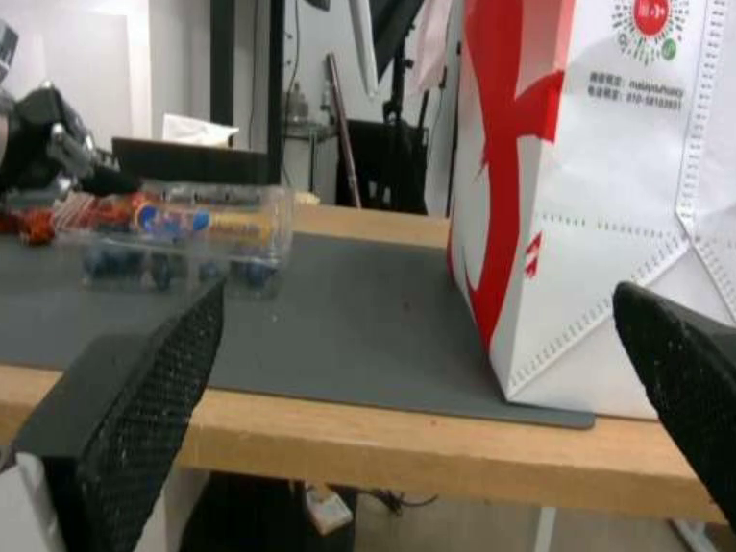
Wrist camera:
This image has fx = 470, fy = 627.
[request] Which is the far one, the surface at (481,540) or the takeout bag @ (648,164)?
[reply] the surface at (481,540)
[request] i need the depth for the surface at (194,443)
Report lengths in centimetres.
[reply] 25.7 cm
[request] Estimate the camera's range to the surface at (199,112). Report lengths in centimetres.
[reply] 106.6 cm
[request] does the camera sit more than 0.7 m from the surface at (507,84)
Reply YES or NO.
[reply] NO
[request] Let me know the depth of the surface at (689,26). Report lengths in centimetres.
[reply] 24.6 cm
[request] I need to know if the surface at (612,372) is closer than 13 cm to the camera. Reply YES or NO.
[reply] NO
